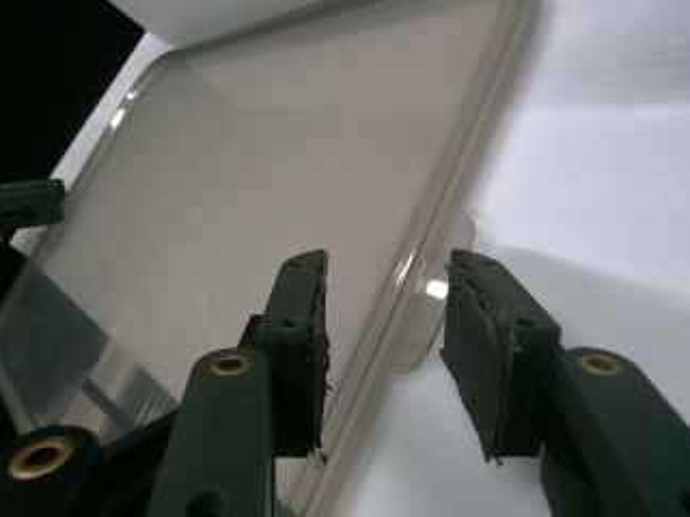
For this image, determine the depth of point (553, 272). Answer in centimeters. Approx. 10.2cm
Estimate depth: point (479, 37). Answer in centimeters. Approx. 14.8cm
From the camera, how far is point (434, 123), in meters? Approx. 0.144m
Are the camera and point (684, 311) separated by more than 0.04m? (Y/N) Y
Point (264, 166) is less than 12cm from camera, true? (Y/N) N
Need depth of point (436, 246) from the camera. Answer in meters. Approx. 0.123m
